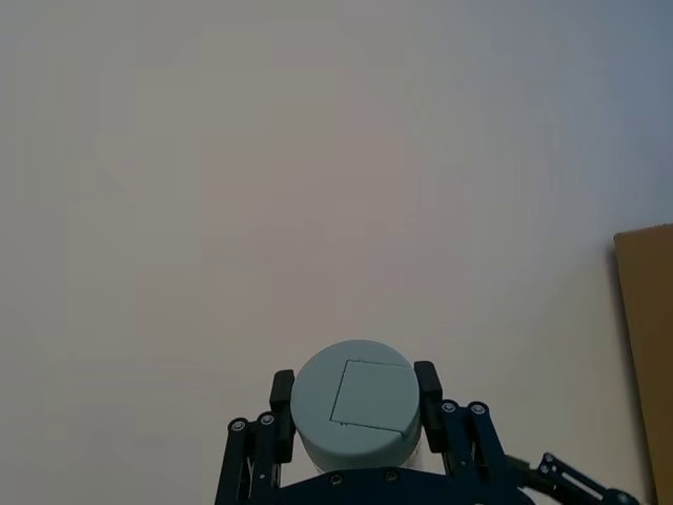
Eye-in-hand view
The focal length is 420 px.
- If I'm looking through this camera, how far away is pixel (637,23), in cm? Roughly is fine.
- 104 cm.
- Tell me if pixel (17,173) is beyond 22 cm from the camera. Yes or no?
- Yes.
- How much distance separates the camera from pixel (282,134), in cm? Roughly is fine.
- 51 cm.
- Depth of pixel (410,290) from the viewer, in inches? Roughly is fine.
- 23 in.
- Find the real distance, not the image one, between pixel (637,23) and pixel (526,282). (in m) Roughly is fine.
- 0.83 m.
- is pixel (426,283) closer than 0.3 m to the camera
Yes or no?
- No.
